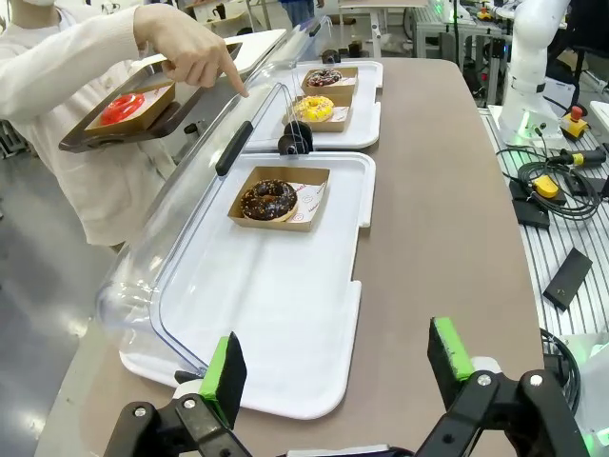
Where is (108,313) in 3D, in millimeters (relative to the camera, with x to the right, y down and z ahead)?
(-188, 78, 291)

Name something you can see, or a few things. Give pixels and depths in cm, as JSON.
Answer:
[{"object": "yellow controller", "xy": [547, 186], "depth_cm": 66.9}, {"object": "chocolate donut", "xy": [268, 199], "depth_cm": 56.1}]

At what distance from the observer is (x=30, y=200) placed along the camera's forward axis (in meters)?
2.460

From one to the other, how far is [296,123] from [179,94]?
212mm

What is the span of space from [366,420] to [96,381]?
370 mm

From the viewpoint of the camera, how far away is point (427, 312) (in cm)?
41.6

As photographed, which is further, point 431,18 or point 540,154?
point 431,18

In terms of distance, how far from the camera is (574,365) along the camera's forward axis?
1.314 feet

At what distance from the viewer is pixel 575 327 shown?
473mm

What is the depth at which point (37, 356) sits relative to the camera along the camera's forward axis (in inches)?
54.41

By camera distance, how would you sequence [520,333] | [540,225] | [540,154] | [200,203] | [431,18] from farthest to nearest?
[431,18] → [540,154] → [540,225] → [520,333] → [200,203]

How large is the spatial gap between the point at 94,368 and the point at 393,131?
154.3 cm

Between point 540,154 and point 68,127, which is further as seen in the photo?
point 540,154

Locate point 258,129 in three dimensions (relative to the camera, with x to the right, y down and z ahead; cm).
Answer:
(-10.3, -23.2, 74.9)

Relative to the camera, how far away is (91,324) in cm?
146.3

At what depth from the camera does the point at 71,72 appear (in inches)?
13.16

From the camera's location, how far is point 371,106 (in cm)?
75.9

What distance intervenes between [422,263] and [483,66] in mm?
2737
